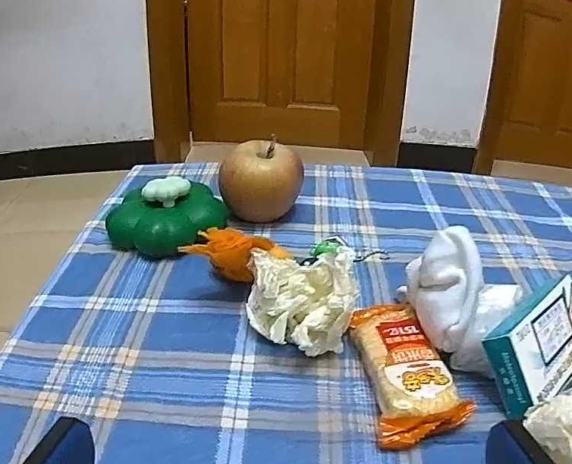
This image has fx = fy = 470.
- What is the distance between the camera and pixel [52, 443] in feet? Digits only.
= 0.3
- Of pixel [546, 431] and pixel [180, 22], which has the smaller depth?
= pixel [546, 431]
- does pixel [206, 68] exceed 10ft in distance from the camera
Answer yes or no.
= no
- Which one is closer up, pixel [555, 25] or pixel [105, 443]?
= pixel [105, 443]
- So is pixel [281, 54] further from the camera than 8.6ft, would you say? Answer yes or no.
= no
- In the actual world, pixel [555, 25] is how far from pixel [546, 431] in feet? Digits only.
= 7.4
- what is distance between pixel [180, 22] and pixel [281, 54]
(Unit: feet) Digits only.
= 1.5
